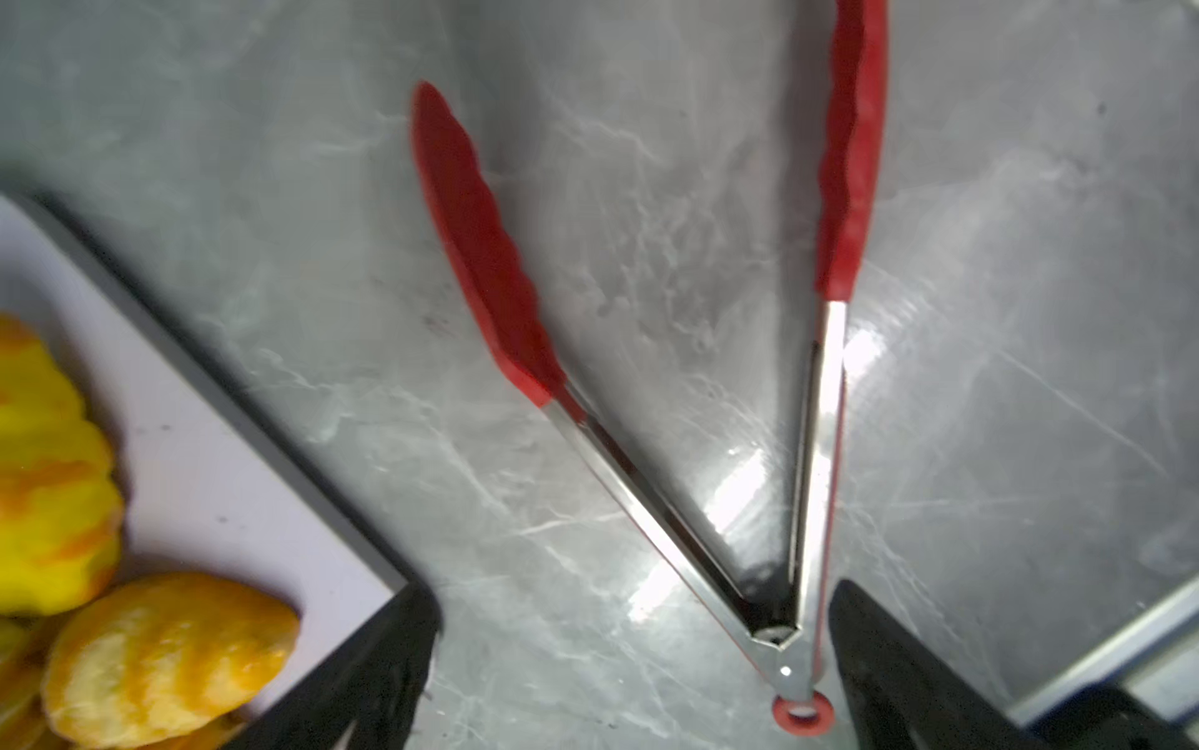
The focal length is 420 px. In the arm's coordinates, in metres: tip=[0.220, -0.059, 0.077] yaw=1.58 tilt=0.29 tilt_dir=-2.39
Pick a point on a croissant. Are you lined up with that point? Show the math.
Croissant: pixel (177, 647)
Spot straight below the gripper: (657, 456)
Error right in the picture ≈ -0.198 m
Error up in the picture ≈ -0.081 m
Picture right, in the arm's axes = (cos(yaw), sin(yaw)) = (cos(1.58), sin(1.58)) = (-0.009, 1.000)
Picture up, in the arm's axes = (-sin(yaw), cos(yaw)) = (-1.000, -0.009)
Move = error right * picture right + error up * picture up = -0.198 * (-0.009, 1.000) + (-0.081) * (-1.000, -0.009) = (0.083, -0.197) m
Goal = tip + move = (0.220, -0.059) + (0.083, -0.197) = (0.303, -0.256) m
Distance to move = sqrt(0.083^2 + (-0.197)^2) = 0.214 m
Lined up (within 0.02 m)? 0.214 >= 0.02, so no
